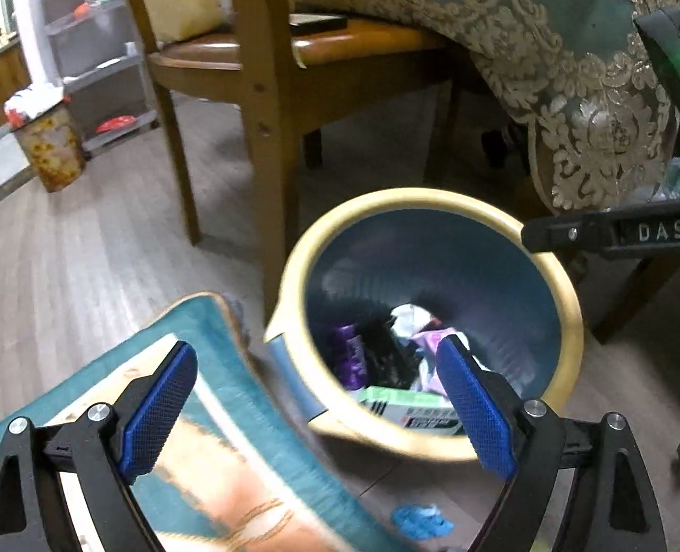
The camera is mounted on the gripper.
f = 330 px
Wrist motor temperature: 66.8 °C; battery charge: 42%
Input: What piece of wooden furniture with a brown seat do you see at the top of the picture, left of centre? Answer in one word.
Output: Chair
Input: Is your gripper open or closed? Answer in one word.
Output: Open
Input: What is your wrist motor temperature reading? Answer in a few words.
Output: 66.8 °C
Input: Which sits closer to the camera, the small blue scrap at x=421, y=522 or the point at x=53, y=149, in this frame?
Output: small blue scrap
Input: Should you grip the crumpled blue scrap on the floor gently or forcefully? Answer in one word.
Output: Gently
